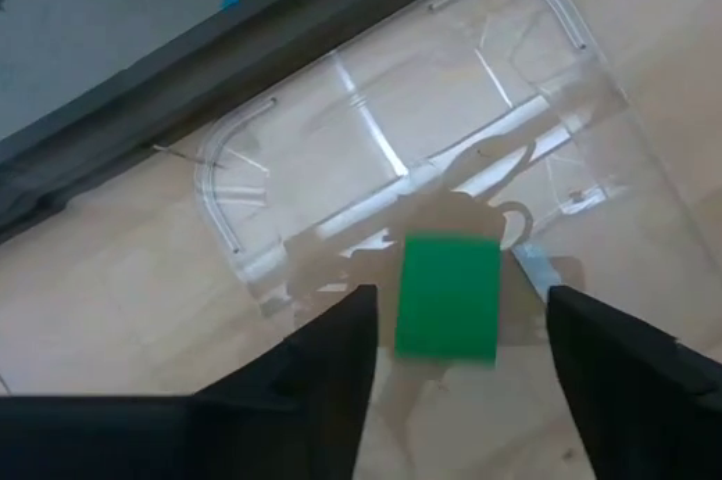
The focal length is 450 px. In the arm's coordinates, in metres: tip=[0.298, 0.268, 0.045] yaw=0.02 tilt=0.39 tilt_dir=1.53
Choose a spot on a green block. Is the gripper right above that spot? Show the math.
Green block: at (449, 304)
Spot straight below the gripper: (453, 303)
Gap right in the picture: about -0.001 m
Gap up in the picture: about 0.000 m
Picture right, in the arm's axes = (cos(yaw), sin(yaw)) = (cos(0.02), sin(0.02)) = (1.000, 0.020)
Picture up, in the arm's axes = (-sin(yaw), cos(yaw)) = (-0.020, 1.000)
Move = gap right * picture right + gap up * picture up = -0.001 * (1.000, 0.020) + 0.000 * (-0.020, 1.000) = (-0.001, 0.000) m
New position = tip + move = (0.298, 0.268) + (-0.001, 0.000) = (0.297, 0.268) m
Length of the move = sqrt((-0.001)^2 + 0.000^2) = 0.001 m
Lined up (within 0.02 m)? 0.001 < 0.02, so yes
